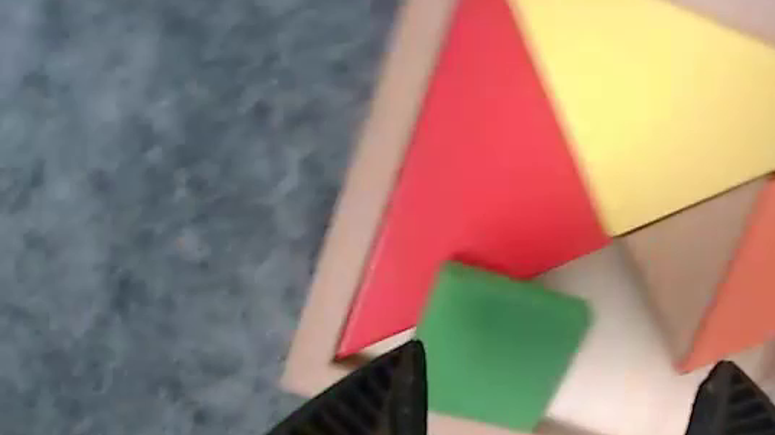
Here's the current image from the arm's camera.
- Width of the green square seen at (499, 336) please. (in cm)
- around 3.7 centimeters
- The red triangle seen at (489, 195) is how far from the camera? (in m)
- around 0.153 meters
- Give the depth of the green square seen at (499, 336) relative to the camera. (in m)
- around 0.154 meters
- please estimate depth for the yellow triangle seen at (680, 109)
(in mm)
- around 145 millimeters
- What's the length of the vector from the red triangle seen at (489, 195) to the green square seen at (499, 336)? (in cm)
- around 3.3 centimeters
